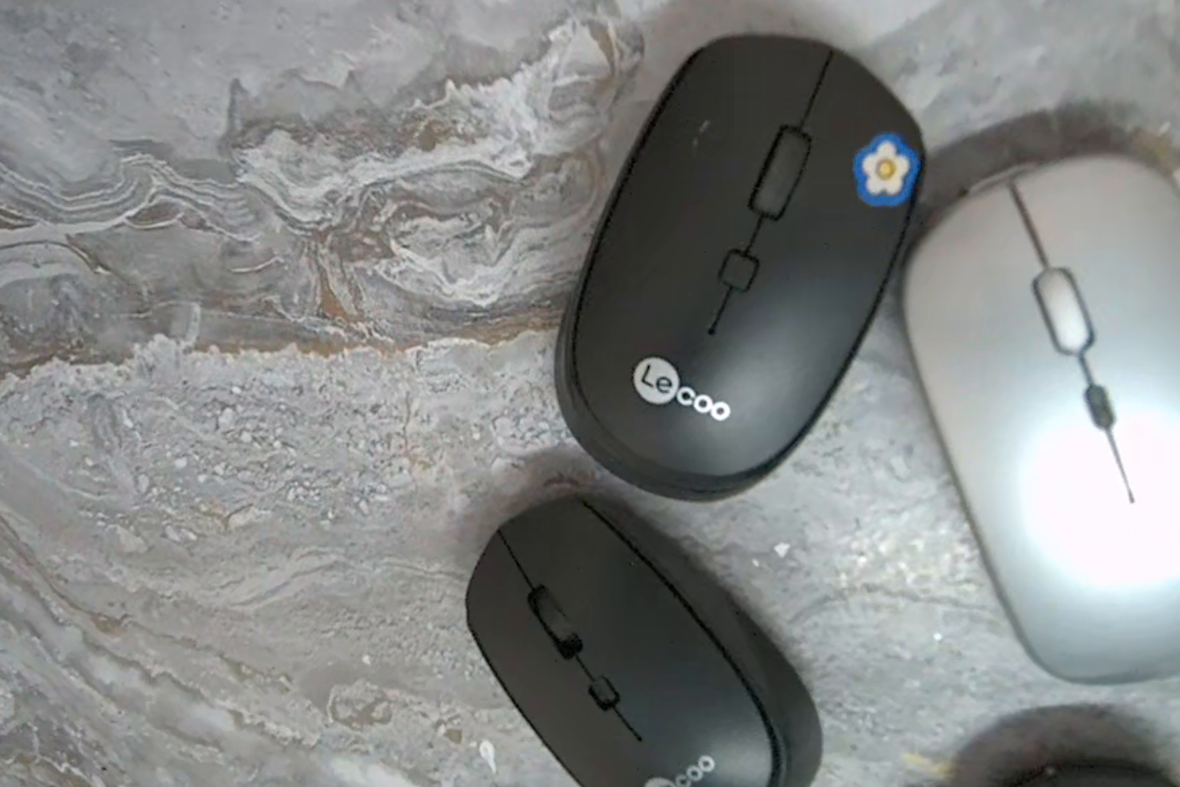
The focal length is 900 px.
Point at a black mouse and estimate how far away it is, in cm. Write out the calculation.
Pixel: (760, 205)
Edge pixels: (641, 485), (831, 49)
Size in pixels = sqrt((831 - 641)^2 + (485 - 49)^2) = 476 px
Real size: about 9.4 cm
Distance from the camera = focal length * real size / size in pixels = 900 * 9.4 / 476 = 17.8 cm
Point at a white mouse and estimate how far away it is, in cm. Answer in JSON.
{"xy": [1091, 384], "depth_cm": 17.4}
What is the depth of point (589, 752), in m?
0.226
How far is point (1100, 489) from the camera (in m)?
0.179
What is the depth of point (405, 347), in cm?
23.3
